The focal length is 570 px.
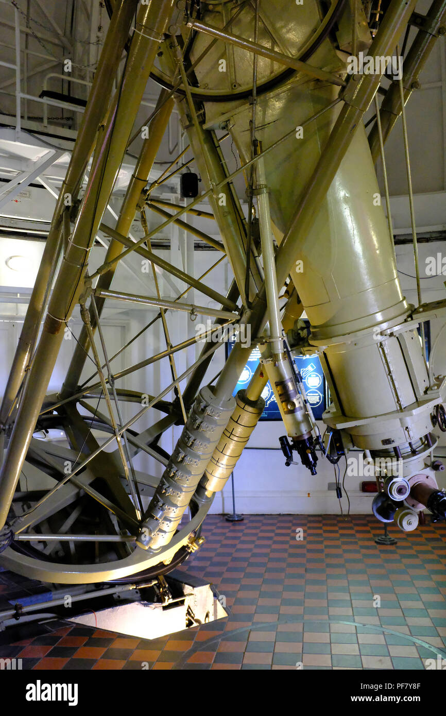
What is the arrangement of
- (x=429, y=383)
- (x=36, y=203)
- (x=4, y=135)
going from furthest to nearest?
(x=36, y=203), (x=4, y=135), (x=429, y=383)

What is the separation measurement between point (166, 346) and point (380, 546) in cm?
451

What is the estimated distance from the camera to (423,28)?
155 inches

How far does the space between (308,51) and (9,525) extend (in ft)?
12.0

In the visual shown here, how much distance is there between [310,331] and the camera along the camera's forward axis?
3.87 meters

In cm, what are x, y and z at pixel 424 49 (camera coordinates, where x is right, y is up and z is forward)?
(142, 217, 399)

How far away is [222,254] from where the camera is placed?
9641mm

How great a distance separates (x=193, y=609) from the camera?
5305 mm

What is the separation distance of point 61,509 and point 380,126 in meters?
4.16

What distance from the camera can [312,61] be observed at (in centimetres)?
345

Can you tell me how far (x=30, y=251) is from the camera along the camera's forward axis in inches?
329

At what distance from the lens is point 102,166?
3.32 meters

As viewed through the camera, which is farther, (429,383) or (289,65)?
(429,383)

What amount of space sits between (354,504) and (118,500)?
212 inches

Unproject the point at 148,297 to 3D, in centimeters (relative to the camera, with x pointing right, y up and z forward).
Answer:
(-50, 40, 378)

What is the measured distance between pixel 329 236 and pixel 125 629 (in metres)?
3.90

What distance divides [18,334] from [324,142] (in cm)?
598

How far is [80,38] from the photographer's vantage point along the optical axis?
8.73m

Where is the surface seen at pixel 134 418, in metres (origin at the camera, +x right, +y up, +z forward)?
(-0.61, -0.41, 3.88)

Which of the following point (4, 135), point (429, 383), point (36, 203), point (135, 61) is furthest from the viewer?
point (36, 203)

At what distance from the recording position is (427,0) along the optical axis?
28.3 ft

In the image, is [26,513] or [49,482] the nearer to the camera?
[26,513]

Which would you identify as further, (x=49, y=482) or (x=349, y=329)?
(x=49, y=482)
